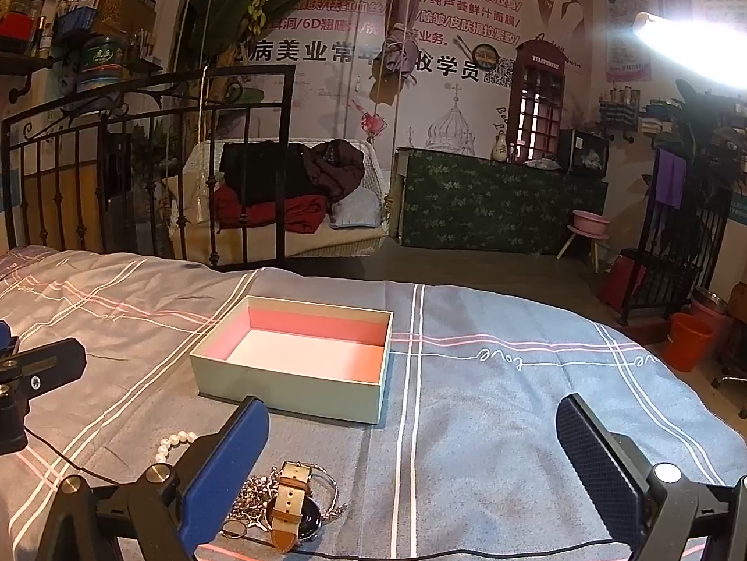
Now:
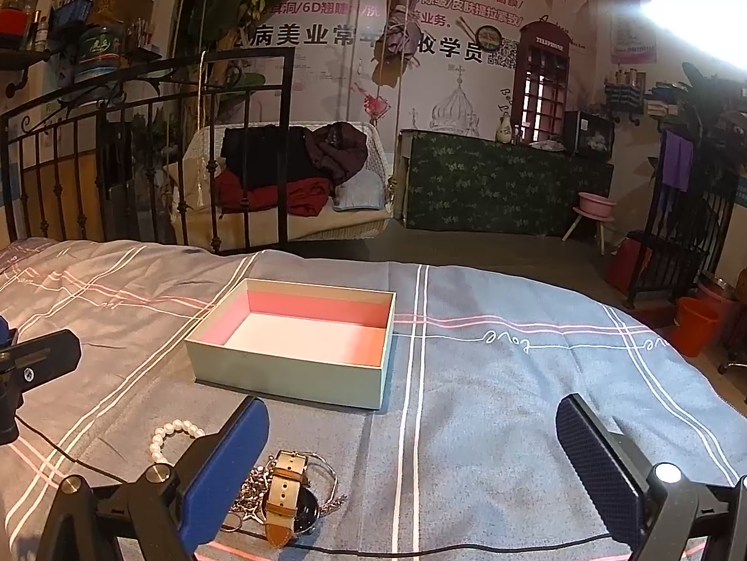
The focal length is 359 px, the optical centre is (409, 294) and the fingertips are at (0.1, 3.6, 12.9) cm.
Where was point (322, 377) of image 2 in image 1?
[322, 392]
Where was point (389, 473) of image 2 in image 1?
[387, 484]
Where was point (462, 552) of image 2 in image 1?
[457, 557]
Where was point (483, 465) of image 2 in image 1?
[477, 477]
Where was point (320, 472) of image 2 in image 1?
[321, 483]
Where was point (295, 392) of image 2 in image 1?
[296, 406]
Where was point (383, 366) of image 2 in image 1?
[381, 382]
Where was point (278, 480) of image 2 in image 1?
[284, 488]
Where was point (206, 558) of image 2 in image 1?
out of view
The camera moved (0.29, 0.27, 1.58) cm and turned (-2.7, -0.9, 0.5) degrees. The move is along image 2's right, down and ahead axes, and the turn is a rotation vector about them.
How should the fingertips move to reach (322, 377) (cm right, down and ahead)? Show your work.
Same point in image 1: (322, 392)
Lens distortion: small
With the camera's turn undone = (322, 392) rotated by (2.7, 0.9, -0.5) degrees = (330, 374)
Shift in x = 330 − 322 = 8 px, too small to triangulate
Depth by eye ≈ 30.5 cm
Right of the camera ≈ -7.7 cm
Down from the camera ≈ 7.3 cm
From the fingertips = (right, down, depth) − fingertips = (-7.7, 7.3, 30.5) − (0.1, 3.6, 12.9) = (-7.8, 3.7, 17.6) cm
Is that point where the fingertips would close? no
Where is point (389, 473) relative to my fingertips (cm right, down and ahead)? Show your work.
Same point in image 1: (387, 484)
Lens distortion: too large to triangulate
Depth by eye ≈ 25.2 cm
Right of the camera ≈ -1.6 cm
Down from the camera ≈ 13.8 cm
From the fingertips = (right, down, depth) − fingertips = (-1.6, 13.8, 25.2) − (0.1, 3.6, 12.9) = (-1.7, 10.2, 12.3) cm
Is that point where the fingertips would close? no
